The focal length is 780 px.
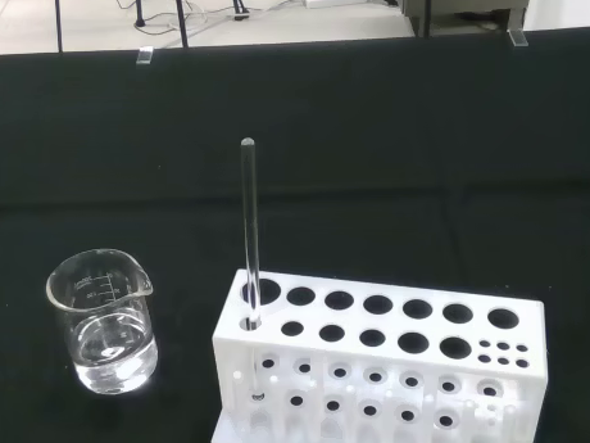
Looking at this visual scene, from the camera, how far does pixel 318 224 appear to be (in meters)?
0.772

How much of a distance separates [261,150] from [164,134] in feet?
0.388

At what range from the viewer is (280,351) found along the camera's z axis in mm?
542

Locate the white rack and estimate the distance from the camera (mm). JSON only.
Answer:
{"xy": [376, 379], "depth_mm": 556}

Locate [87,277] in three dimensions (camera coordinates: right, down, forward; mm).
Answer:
(-161, 44, 617)

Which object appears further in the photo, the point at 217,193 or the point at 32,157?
the point at 32,157

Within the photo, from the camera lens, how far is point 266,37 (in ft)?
8.862

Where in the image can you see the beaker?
(105,339)

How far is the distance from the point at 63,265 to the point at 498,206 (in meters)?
0.423

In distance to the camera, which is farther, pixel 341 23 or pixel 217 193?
pixel 341 23

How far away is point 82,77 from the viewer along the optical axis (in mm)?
1013

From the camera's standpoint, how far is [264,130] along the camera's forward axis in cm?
90.3

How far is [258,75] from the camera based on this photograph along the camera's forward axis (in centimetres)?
100.2

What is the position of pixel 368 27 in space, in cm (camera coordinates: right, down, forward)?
(25.7, -67.5, 272.9)

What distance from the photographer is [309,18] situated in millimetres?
2796

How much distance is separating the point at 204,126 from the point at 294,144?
113mm

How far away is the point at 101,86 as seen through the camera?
99.4cm

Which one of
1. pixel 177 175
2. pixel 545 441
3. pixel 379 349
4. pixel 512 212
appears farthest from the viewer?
pixel 177 175

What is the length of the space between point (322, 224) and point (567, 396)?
0.925ft
